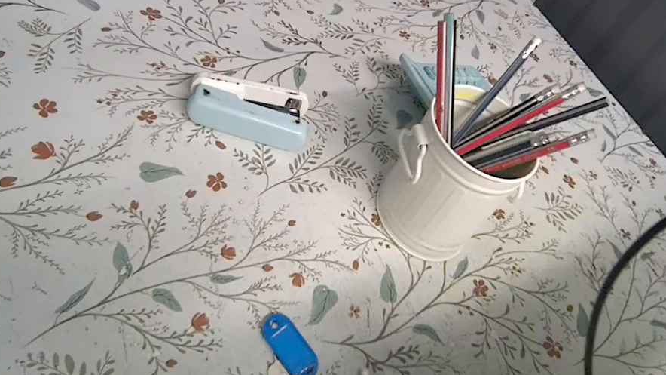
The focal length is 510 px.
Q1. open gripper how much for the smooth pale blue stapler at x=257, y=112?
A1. Maybe 4.9 cm.

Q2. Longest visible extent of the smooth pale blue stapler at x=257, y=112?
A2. 10.2 cm end to end.

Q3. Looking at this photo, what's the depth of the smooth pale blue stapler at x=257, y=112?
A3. Its depth is about 43.7 cm.

